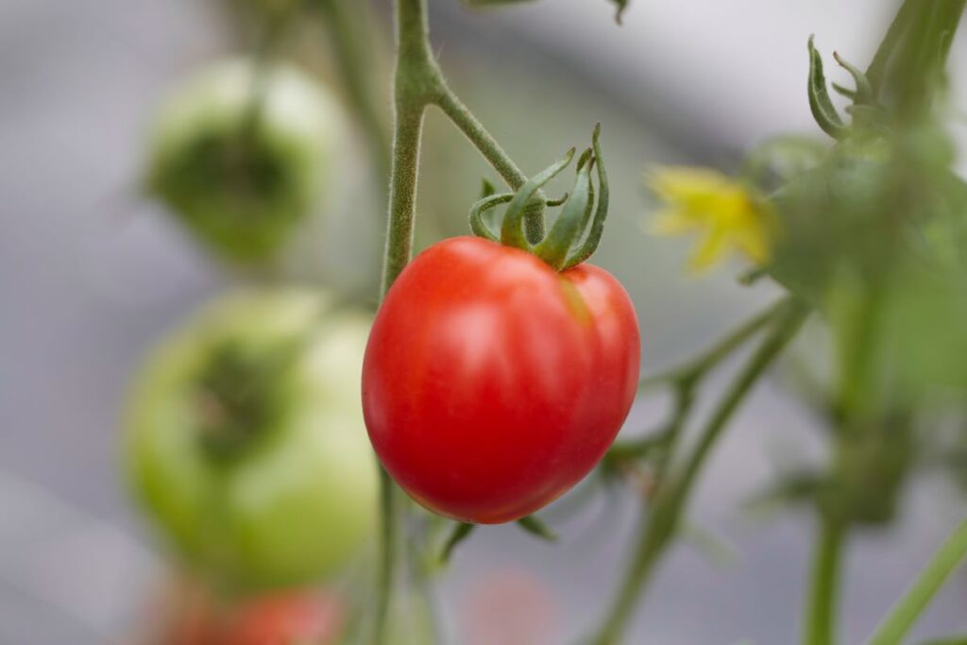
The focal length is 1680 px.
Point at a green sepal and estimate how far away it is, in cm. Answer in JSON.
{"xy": [600, 210], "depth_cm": 30.5}
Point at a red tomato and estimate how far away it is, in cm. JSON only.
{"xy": [496, 378], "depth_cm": 28.8}
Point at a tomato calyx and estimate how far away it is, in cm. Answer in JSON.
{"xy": [572, 214], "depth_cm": 30.0}
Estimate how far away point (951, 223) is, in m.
0.306
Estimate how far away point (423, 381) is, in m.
0.287
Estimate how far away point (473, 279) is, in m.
0.293
